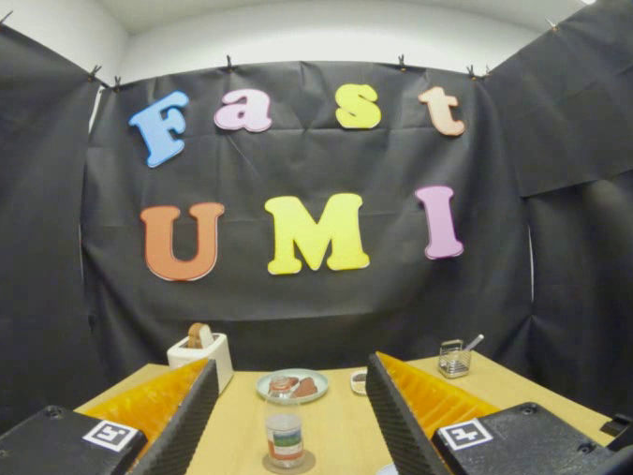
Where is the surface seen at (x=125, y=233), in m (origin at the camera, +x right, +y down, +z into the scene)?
(-0.712, -0.020, 0.996)

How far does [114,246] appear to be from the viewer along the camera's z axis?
0.97 m

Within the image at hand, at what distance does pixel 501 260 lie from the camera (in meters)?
1.13

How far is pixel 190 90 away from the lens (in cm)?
118.9

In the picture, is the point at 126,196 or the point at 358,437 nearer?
the point at 358,437

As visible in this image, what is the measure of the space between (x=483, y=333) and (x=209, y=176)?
1.30 meters

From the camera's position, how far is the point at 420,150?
120.5cm

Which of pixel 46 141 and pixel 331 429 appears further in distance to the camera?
pixel 46 141

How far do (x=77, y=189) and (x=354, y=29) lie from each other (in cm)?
181.8

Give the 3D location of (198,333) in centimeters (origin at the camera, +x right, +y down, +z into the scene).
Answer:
(-31.7, 30.3, 75.6)

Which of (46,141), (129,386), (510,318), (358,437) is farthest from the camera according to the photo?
(510,318)

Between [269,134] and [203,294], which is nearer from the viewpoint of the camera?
[203,294]

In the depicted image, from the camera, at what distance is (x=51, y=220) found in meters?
0.80

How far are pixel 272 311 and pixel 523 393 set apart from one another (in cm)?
83.5

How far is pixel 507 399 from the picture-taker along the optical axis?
541 millimetres

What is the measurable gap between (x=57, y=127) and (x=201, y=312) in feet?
3.44

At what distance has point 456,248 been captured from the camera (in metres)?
1.12

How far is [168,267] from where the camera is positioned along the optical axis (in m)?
0.99

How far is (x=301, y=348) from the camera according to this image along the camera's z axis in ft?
3.18

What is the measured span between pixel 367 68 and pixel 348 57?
0.18 metres

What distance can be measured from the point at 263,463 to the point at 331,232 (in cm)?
85.1

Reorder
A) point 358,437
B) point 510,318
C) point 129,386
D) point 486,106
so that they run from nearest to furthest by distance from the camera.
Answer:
point 358,437 → point 129,386 → point 510,318 → point 486,106

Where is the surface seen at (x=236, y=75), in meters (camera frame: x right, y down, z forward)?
(-0.359, -0.882, 1.226)
